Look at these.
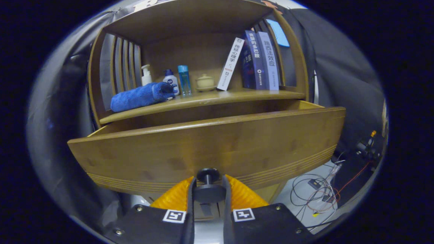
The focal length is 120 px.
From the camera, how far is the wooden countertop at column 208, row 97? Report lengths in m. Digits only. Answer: 0.246
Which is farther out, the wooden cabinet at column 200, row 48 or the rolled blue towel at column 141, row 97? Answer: wooden cabinet
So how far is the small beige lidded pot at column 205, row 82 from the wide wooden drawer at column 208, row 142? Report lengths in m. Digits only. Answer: 0.382
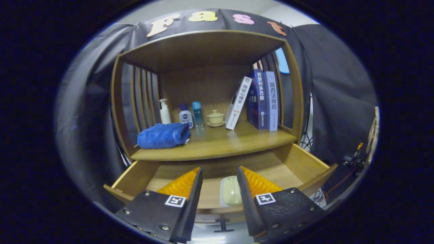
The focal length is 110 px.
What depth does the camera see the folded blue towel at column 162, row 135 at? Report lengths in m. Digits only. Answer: 0.304
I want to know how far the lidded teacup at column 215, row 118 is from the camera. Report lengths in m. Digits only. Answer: 0.490
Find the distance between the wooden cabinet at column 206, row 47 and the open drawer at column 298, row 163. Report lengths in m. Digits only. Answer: 0.543
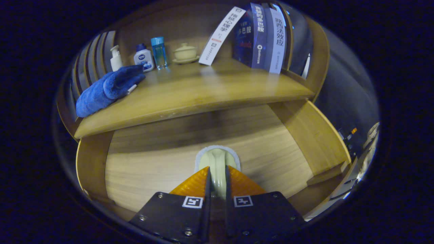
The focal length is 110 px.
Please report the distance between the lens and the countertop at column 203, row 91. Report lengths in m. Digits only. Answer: 0.140
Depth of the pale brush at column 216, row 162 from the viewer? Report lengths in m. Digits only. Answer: 0.141
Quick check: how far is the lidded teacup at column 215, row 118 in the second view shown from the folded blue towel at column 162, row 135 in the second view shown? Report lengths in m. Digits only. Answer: 0.251
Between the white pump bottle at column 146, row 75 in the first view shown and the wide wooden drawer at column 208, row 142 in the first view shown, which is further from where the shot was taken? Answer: white pump bottle
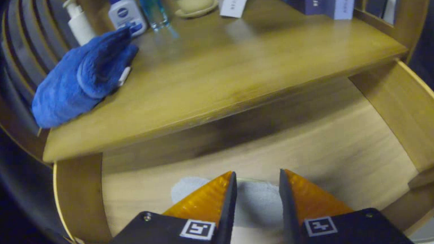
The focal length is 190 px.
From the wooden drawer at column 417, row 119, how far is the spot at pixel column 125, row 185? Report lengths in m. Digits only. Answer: 0.434
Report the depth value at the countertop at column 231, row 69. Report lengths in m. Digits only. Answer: 0.172
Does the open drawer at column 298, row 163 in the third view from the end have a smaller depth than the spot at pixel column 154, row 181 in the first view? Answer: No.
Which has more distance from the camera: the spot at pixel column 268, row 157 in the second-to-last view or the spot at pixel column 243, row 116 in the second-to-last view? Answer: spot at pixel column 243, row 116 in the second-to-last view
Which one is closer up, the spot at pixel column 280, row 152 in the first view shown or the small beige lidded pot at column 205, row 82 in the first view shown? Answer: spot at pixel column 280, row 152 in the first view shown
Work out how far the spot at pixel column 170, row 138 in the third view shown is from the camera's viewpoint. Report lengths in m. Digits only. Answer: 0.220
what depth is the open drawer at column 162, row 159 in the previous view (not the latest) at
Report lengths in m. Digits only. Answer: 0.186
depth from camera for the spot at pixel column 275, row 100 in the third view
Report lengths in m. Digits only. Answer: 0.143
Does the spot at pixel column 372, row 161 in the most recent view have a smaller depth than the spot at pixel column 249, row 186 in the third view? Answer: No.
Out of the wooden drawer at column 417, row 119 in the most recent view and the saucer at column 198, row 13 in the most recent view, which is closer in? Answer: wooden drawer
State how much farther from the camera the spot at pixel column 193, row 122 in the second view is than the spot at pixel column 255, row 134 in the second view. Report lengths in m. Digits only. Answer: 0.185
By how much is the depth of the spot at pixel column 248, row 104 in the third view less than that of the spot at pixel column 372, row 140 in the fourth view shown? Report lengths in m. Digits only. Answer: 0.049
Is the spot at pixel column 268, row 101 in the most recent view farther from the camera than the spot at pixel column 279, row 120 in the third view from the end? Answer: No.
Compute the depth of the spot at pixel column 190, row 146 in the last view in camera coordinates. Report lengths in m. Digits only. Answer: 0.268
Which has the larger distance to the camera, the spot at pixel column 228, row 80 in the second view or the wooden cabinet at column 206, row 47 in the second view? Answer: spot at pixel column 228, row 80 in the second view
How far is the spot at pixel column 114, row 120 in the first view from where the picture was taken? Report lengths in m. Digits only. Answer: 0.223
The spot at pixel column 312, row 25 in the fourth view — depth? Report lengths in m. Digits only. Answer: 0.190
